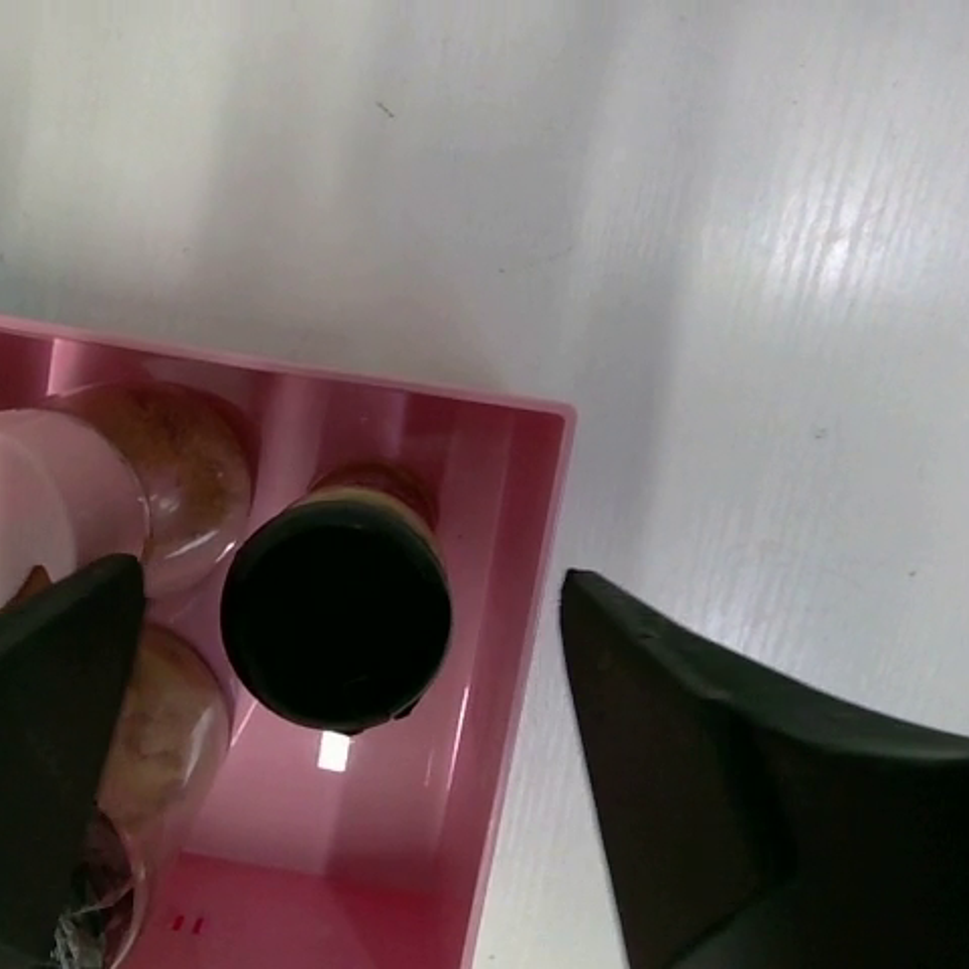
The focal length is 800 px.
1. you're the gripper. is the pink tray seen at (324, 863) less than 0.35 metres from your fingertips? Return a boolean.
True
